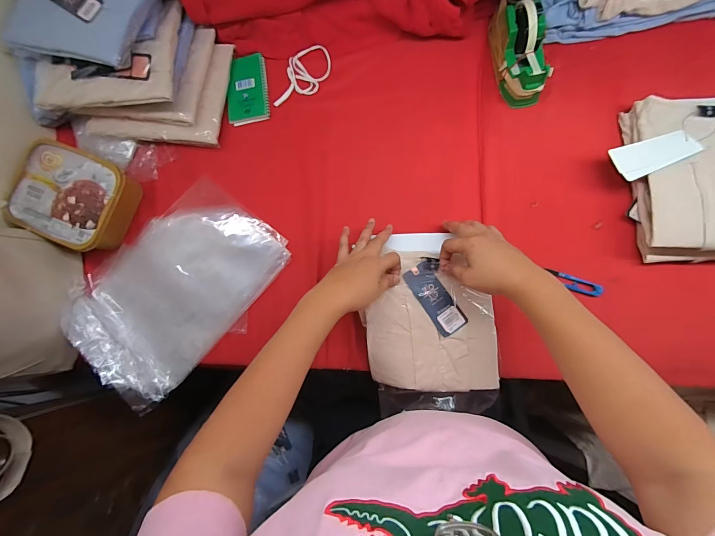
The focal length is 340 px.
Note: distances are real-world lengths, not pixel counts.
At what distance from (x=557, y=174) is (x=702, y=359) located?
1.193 feet

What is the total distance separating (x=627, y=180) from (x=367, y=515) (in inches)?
23.21

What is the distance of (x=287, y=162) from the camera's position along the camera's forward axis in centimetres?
63.3

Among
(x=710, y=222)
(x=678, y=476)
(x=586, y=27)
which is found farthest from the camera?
(x=586, y=27)

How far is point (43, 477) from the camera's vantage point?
59.2 centimetres

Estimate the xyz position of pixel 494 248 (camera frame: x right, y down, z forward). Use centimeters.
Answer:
(18.4, -2.6, 45.1)

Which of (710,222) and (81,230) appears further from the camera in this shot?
(81,230)

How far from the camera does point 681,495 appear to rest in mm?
274

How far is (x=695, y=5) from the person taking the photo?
1.850 ft

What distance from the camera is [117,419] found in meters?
0.75

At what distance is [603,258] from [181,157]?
79.6 centimetres

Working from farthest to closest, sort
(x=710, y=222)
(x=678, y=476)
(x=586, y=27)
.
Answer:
1. (x=586, y=27)
2. (x=710, y=222)
3. (x=678, y=476)

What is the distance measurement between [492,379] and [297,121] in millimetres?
579

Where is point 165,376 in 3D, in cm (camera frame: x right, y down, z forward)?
(-34.4, 19.5, 60.2)

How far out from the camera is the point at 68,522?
0.64 metres

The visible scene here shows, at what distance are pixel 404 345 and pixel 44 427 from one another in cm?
64.6

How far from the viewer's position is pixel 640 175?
1.712 ft

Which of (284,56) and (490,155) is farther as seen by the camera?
(284,56)

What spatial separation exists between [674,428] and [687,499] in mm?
53

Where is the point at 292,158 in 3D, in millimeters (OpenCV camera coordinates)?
(-122, -207, 635)

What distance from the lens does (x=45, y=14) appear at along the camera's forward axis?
57.3 centimetres

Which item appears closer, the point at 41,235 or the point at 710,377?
the point at 710,377

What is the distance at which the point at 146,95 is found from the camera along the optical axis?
23.26 inches
